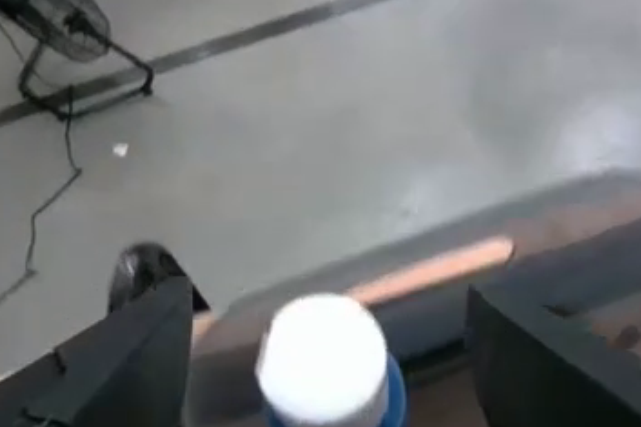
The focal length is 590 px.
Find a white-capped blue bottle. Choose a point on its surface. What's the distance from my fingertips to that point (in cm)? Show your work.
Where the fingertips would meet: at (330, 318), depth ≈ 11.0 cm
White-capped blue bottle: at (331, 382), depth ≈ 11.5 cm
Forward = object depth − fingertip depth = 11.5 − 11.0 = 0.5 cm
Right of the fingertips ≈ 0.1 cm
Down from the fingertips ≈ 1.4 cm
Distance = √(forward² + right² + down²) = √(0.5² + 0.1² + 1.4²) = 1.5 cm
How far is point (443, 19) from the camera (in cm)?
156.9
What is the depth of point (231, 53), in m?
1.662
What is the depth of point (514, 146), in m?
1.289
